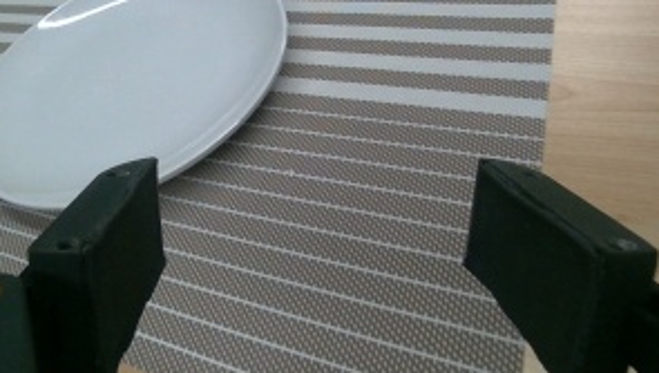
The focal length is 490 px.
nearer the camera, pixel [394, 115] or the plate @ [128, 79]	Pixel [394, 115]
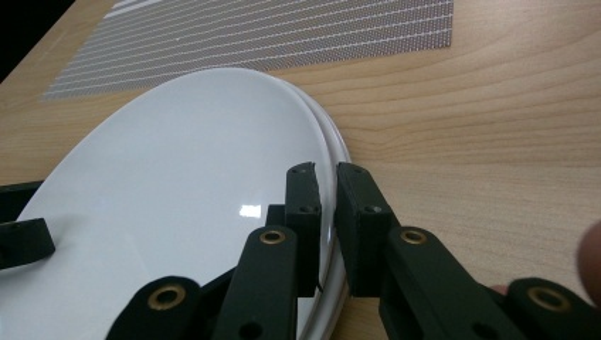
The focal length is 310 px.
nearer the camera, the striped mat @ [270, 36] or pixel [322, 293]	Pixel [322, 293]
